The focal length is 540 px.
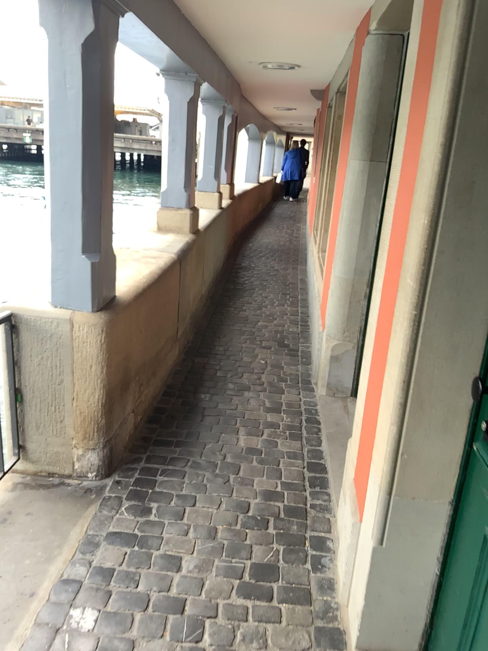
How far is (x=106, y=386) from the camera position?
7.63ft

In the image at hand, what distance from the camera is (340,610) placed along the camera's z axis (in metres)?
1.75

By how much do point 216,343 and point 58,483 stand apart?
1.91 metres

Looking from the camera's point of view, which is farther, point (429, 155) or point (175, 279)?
point (175, 279)

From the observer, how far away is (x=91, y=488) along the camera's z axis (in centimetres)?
228

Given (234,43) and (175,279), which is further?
(234,43)

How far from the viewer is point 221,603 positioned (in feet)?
5.72

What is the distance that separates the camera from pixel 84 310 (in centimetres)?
210

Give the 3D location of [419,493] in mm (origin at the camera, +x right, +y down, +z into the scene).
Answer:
(449, 445, 1385)

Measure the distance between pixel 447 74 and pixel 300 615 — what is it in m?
1.59

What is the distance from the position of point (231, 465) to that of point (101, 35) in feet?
6.09

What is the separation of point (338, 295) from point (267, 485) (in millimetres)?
1214

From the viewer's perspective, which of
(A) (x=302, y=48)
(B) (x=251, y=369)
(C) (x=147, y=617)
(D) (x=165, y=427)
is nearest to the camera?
(C) (x=147, y=617)

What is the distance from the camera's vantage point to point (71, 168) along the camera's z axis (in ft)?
6.54

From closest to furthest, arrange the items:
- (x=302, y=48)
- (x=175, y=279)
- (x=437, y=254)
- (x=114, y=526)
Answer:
1. (x=437, y=254)
2. (x=114, y=526)
3. (x=175, y=279)
4. (x=302, y=48)

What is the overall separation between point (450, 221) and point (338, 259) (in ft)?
6.36

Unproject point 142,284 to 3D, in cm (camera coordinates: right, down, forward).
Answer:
(-49, -16, 263)

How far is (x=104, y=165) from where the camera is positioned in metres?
2.02

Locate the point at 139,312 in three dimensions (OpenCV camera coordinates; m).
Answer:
(-0.50, -0.03, 2.62)

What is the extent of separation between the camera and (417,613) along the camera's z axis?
1478 mm

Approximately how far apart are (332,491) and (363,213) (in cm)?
144

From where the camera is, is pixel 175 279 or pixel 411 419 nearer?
pixel 411 419

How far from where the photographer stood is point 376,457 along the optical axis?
5.13 feet
